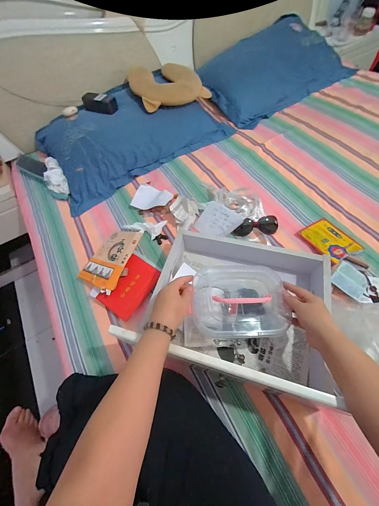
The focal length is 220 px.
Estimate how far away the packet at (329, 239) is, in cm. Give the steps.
Edge pixels: (296, 234), (363, 249)
Actual size ≈ 19.7 cm
Size in the image = √((363 - 296)² + (249 - 234)²) = 69 px
Distance from the camera = focal length · actual size / size in the image = 220 · 19.7 / 69 = 62.8 cm
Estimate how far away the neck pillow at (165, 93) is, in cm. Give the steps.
Edge pixels: (132, 92), (198, 75)
Actual size ≈ 28.8 cm
Size in the image = √((198 - 132)² + (92 - 75)²) = 68 px
Distance from the camera = focal length · actual size / size in the image = 220 · 28.8 / 68 = 93.2 cm
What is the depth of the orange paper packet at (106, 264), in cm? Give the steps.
Edge pixels: (130, 231), (100, 290)
Actual size ≈ 19.2 cm
Size in the image = √((130 - 100)² + (290 - 231)²) = 66 px
Distance from the camera = focal length · actual size / size in the image = 220 · 19.2 / 66 = 64.0 cm
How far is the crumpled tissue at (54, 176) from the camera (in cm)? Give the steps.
Edge pixels: (48, 156), (66, 195)
Actual size ≈ 16.3 cm
Size in the image = √((66 - 48)² + (195 - 156)²) = 43 px
Distance from the camera = focal length · actual size / size in the image = 220 · 16.3 / 43 = 83.4 cm
